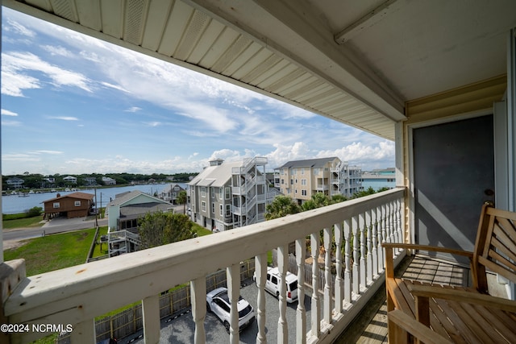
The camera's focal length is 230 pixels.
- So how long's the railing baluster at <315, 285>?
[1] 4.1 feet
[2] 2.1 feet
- [2]
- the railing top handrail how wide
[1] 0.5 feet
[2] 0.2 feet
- [1]
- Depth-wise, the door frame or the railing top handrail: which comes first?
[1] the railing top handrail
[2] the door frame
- [1]
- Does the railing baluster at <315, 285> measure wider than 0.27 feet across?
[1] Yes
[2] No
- [2]
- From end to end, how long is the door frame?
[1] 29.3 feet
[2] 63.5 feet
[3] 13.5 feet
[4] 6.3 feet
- [4]
